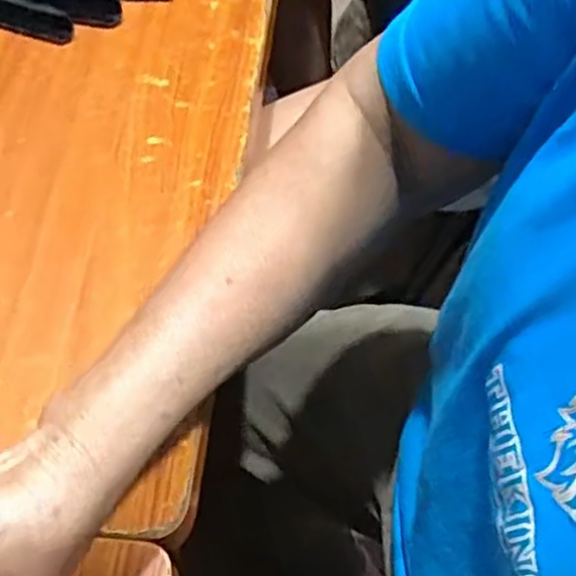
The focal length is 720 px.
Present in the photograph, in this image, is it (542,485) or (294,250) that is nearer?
(542,485)

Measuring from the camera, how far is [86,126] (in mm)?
527

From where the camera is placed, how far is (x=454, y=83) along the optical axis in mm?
313

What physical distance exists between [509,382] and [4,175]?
36.9 cm

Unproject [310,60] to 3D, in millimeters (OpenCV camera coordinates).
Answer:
(32, -313, 1110)

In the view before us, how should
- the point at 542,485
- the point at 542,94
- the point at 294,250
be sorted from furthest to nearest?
1. the point at 294,250
2. the point at 542,94
3. the point at 542,485

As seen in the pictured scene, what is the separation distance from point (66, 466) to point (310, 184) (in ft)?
0.545

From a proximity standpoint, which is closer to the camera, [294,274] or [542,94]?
[542,94]

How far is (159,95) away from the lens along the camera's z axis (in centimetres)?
54.8

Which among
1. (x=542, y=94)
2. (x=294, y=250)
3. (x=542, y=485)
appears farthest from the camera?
(x=294, y=250)

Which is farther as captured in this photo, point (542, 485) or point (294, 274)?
point (294, 274)

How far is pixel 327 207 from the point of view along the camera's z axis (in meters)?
0.344

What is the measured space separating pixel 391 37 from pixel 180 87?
0.242m

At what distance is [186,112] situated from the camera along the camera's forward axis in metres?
0.536

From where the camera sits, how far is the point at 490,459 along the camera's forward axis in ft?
0.928

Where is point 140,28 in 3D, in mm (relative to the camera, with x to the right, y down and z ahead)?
(-112, -190, 590)

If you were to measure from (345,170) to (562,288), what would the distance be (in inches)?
4.87

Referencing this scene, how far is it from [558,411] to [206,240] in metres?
0.175

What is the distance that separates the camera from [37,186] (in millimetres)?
492

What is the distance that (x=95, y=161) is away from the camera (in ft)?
1.667

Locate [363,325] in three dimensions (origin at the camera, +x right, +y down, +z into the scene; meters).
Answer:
(0.058, 0.032, 0.561)

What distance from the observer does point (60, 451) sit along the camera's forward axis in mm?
292

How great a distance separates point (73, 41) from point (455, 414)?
16.71 inches
